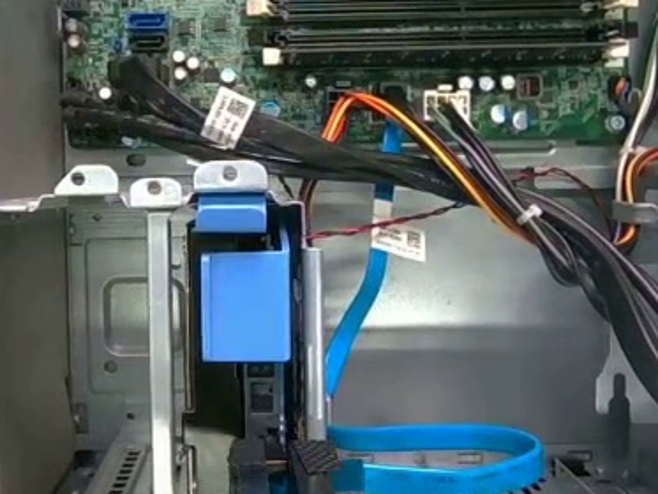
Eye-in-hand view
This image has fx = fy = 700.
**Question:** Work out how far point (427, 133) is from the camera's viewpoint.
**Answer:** around 26.1 cm

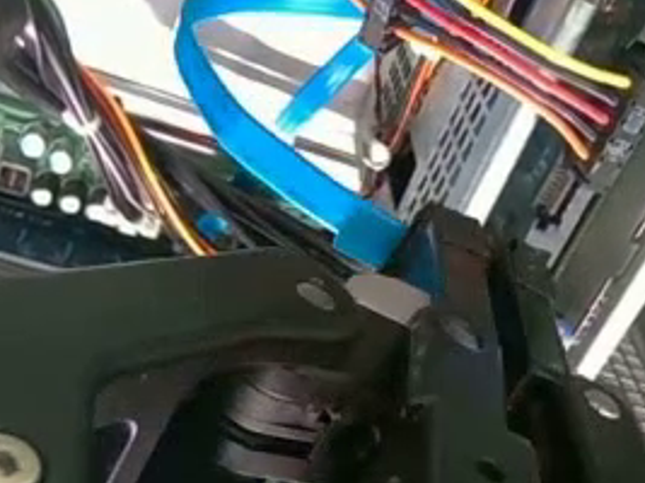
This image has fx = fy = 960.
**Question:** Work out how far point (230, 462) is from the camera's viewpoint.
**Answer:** around 11.0 cm

